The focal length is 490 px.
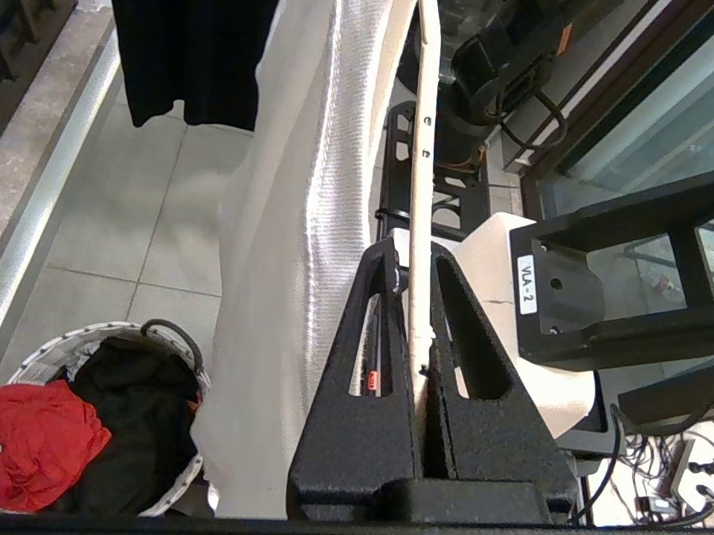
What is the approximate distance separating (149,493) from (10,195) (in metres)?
0.658

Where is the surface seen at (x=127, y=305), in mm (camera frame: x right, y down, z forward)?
(-553, 91, 1177)

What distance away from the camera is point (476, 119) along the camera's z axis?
566mm

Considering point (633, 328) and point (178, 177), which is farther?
point (178, 177)

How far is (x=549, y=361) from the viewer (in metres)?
0.271

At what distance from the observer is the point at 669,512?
93.4 cm

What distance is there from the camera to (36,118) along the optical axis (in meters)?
1.040

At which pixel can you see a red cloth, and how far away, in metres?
(40, 441), 0.768 metres

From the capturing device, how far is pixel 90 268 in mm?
1188

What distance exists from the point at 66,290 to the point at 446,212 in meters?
0.964

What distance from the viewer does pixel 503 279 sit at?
0.320 metres

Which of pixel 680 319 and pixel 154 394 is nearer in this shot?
pixel 680 319

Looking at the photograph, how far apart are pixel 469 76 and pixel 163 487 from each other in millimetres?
806

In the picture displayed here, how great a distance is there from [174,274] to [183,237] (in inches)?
4.36

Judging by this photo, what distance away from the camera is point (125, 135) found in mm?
1375

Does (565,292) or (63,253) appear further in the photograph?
(63,253)

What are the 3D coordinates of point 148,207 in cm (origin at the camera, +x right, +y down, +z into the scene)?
(-55.6, -15.9, 130.7)

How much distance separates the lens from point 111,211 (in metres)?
1.267
